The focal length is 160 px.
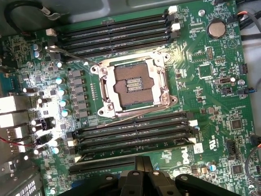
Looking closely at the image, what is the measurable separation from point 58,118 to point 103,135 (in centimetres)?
6.4

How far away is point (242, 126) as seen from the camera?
0.204 m

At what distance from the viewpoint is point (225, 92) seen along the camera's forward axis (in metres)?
0.198

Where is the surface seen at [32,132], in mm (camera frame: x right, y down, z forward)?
(-131, 43, 212)

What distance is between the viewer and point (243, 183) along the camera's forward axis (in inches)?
8.12

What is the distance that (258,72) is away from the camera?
0.211m

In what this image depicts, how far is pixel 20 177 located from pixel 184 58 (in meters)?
0.250

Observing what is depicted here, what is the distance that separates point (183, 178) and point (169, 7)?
194mm

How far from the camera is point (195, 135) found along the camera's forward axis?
191mm

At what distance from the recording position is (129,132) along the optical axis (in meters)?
0.207

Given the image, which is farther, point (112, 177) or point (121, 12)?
point (121, 12)

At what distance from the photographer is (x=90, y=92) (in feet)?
0.684

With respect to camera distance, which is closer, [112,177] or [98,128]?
[112,177]

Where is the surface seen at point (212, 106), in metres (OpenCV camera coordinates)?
(0.105, 0.008, 0.205)

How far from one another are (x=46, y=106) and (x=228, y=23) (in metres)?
0.257

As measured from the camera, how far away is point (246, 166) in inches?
7.96
